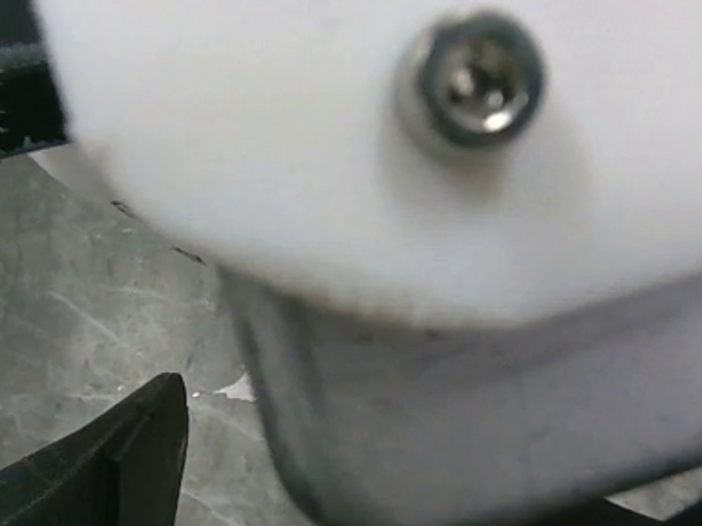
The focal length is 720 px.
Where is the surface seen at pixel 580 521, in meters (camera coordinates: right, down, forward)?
(0.023, 0.026, 0.071)

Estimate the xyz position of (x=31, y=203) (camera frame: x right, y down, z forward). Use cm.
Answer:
(-13.1, -2.4, 29.0)

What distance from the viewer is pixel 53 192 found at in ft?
0.955

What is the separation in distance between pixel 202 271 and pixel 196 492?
0.082 meters

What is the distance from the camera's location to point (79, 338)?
0.266m

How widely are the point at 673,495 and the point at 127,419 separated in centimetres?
18.8

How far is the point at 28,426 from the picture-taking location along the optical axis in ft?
0.837

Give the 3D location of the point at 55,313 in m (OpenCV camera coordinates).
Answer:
(-0.114, 0.019, 0.271)

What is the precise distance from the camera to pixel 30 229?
0.286 m

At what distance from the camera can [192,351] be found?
260 mm

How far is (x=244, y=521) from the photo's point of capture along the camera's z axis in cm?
23.6

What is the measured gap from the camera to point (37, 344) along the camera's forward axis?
26.7cm

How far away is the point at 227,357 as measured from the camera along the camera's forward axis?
0.258m

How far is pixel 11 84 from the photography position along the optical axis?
0.072 meters
